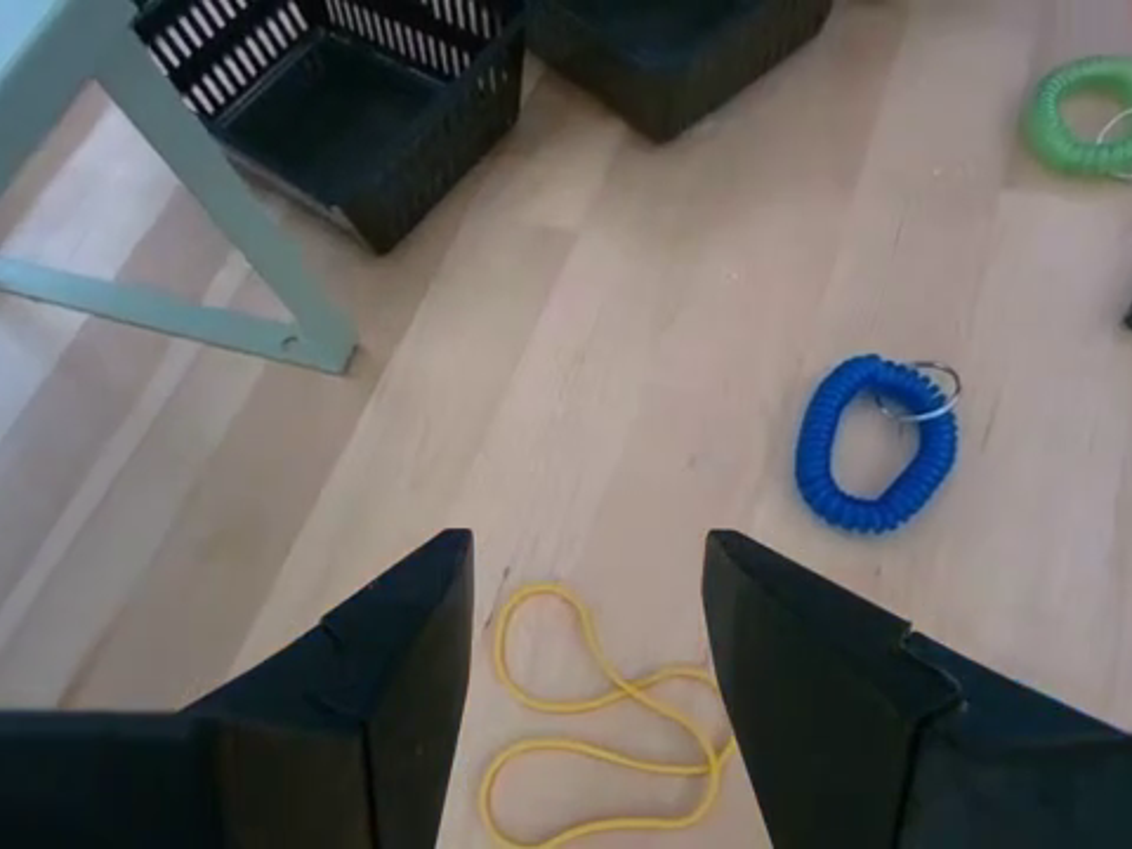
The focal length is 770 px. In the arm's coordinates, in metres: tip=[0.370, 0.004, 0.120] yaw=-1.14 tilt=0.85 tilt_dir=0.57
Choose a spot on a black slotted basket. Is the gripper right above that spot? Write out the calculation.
Black slotted basket: at (354, 93)
Spot straight below the gripper: (620, 704)
Gap right in the picture ≈ -0.104 m
Gap up in the picture ≈ 0.268 m
Picture right, in the arm's axes = (cos(yaw), sin(yaw)) = (cos(-1.14), sin(-1.14)) = (0.418, -0.909)
Picture up, in the arm's axes = (-sin(yaw), cos(yaw)) = (0.909, 0.418)
Move = gap right * picture right + gap up * picture up = -0.104 * (0.418, -0.909) + 0.268 * (0.909, 0.418) = (0.200, 0.207) m
Goal = tip + move = (0.370, 0.004) + (0.200, 0.207) = (0.570, 0.211) m
Distance to move = sqrt(0.200^2 + 0.207^2) = 0.288 m
Lined up (within 0.02 m)? 0.288 >= 0.02, so no
